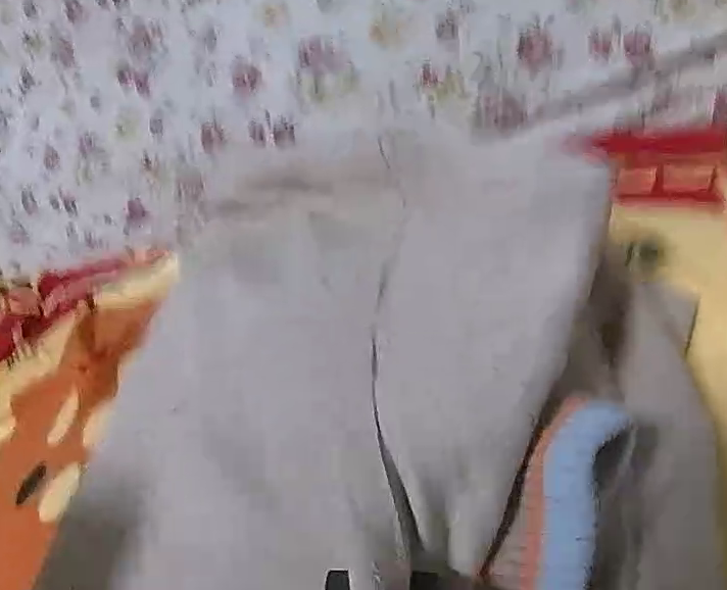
Query: What depth does the camera see the spot at pixel x=157, y=540 at? In centimeters, please.
Result: approx. 17.9 centimetres
Query: Which of the spot at pixel x=559, y=31 and the spot at pixel x=349, y=284 is at the front, depth-wise?
Result: the spot at pixel x=349, y=284
Query: From this vantage point, how far off is the spot at pixel x=276, y=558? In centimeters, please.
Result: approx. 14.7 centimetres
Query: Tell me how far into the scene the spot at pixel x=364, y=328 sits, measured from the camera. In centimeters, please.
Result: approx. 16.8 centimetres
Query: The spot at pixel x=538, y=522 or the spot at pixel x=187, y=158: which one is nearer the camera?
Result: the spot at pixel x=538, y=522
Query: What is the true 3D distance from the spot at pixel x=276, y=558 to the spot at pixel x=157, y=540? In centimeters, please.
Result: approx. 5.5 centimetres
Query: In the actual world, the spot at pixel x=559, y=31 is how far from the spot at pixel x=364, y=328? In centimeters, please.
Result: approx. 29.8 centimetres
